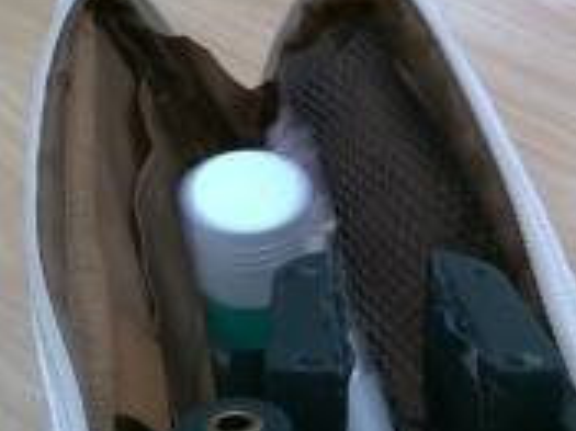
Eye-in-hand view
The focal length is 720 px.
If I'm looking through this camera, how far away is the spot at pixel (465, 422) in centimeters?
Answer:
7.8 centimetres
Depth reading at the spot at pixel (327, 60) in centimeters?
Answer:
21.6 centimetres
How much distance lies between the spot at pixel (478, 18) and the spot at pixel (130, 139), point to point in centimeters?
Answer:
23.0 centimetres
